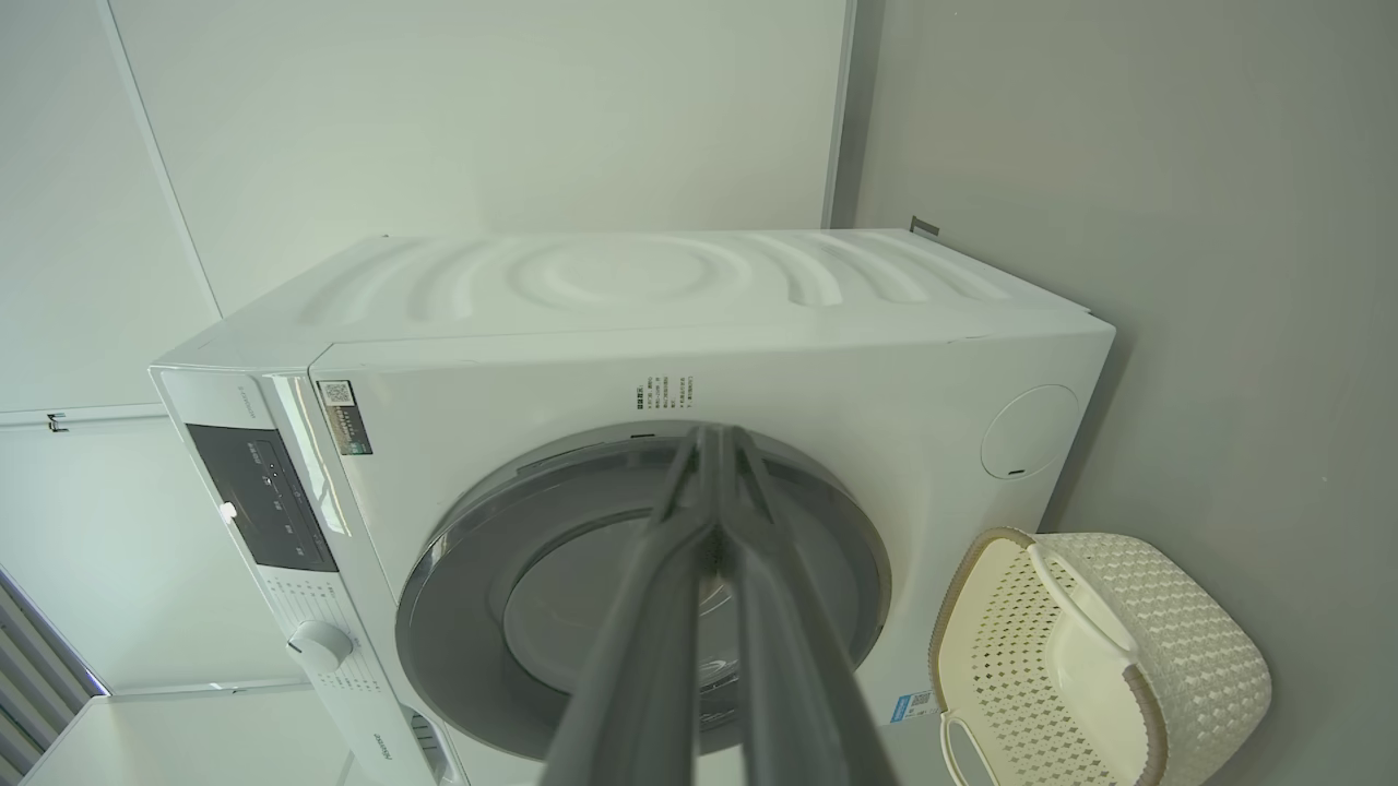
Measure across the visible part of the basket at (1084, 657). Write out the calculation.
Physical span ~ 26.5 cm
Endpoints: (929, 657), (1262, 657)
Span in the image = 1262 - 929 = 333 px
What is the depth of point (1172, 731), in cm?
31.6
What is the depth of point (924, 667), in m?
0.607
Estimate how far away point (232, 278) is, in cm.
83.8
